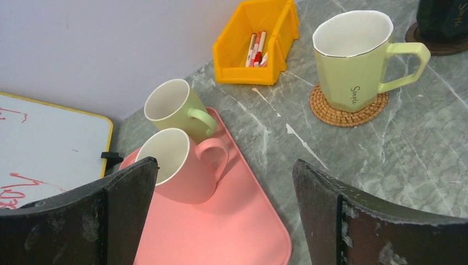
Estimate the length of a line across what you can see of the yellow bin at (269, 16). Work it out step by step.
Real size ≈ 14.7 cm
Edges: (216, 42), (292, 42)
Apparent size = 292 - 216 = 76 px
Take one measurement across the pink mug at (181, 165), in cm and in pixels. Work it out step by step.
Real size ≈ 12.1 cm
Edges: (137, 154), (220, 176)
Apparent size = sqrt((220 - 137)^2 + (176 - 154)^2) = 86 px
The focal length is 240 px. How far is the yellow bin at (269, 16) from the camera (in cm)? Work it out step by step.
Distance = focal length * real size / apparent size = 240 * 14.7 / 76 = 46.4 cm
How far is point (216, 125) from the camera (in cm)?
34.6
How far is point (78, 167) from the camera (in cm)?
43.2
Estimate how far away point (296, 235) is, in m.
0.28
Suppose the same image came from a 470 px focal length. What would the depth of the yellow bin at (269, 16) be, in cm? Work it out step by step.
Distance = focal length * real size / apparent size = 470 * 14.7 / 76 = 90.9 cm
